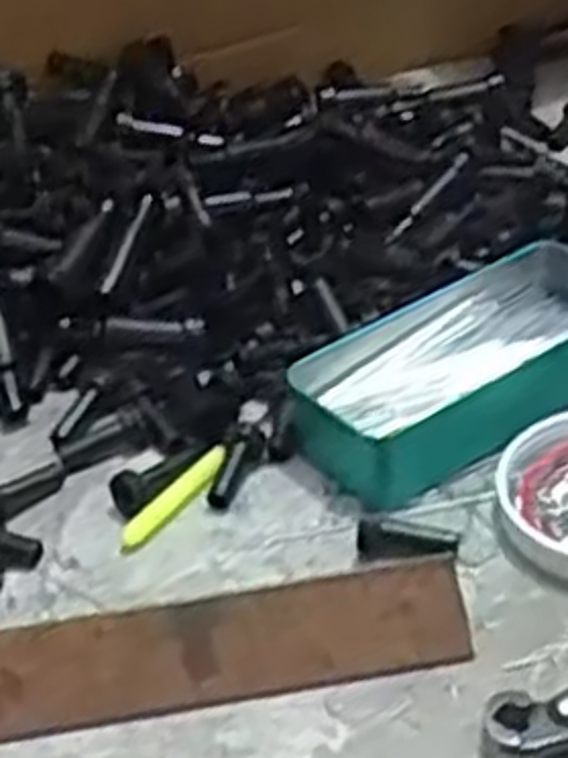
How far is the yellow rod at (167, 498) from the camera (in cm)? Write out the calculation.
Opposite edges: (120, 546), (226, 453)
Physical size ~ 5.6 cm
Size in the image = sqrt((226 - 120)**2 + (546 - 453)**2) = 141 px
Focal length ~ 1400 px
Depth = focal length * physical size / size in the image = 1400 * 5.6 / 141 = 55.6 cm
